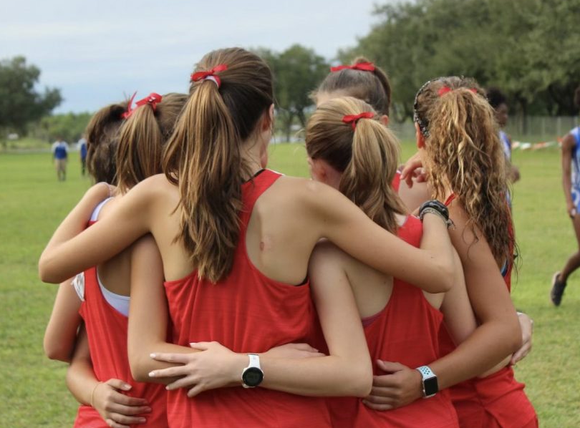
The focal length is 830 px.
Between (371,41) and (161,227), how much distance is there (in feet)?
231

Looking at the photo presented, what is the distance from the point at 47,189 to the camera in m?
28.0

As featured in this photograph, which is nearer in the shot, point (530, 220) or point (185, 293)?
point (185, 293)

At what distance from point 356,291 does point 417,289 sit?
20 cm

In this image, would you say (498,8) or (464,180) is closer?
(464,180)

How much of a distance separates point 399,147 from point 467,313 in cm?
59

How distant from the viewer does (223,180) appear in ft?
7.51

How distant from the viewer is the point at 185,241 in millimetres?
2316

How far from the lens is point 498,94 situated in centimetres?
791

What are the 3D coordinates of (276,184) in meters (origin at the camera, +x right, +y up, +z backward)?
(-0.04, 0.08, -2.34)

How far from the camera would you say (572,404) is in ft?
19.5

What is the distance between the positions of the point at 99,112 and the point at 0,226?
15012 millimetres

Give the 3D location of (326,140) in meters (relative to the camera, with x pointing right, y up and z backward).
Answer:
(0.11, 0.23, -2.58)

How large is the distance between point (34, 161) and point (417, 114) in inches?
2278

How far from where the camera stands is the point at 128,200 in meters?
2.40

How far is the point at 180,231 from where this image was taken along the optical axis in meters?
2.32

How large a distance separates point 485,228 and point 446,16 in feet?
220

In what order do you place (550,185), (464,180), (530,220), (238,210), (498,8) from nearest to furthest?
(238,210) → (464,180) → (530,220) → (550,185) → (498,8)

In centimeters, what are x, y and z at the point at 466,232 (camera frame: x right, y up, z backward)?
(58, -6, -272)

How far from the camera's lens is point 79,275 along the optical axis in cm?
271

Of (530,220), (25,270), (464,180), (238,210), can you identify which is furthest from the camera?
(530,220)

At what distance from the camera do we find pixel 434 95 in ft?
9.95

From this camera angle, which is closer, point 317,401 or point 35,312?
point 317,401
